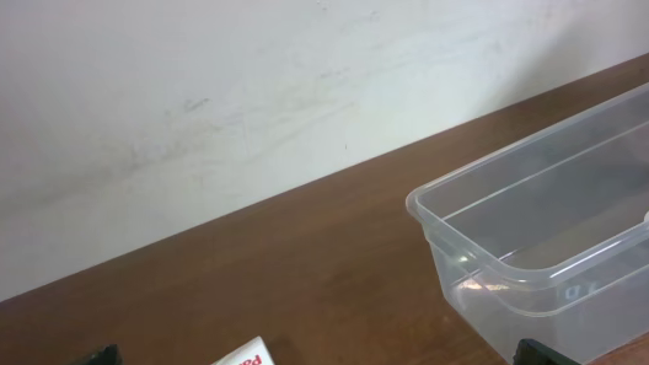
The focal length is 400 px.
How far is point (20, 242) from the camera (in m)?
0.583
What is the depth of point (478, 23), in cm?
57.9
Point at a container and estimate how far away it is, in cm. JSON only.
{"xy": [559, 275], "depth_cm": 19.7}
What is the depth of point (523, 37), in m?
0.601
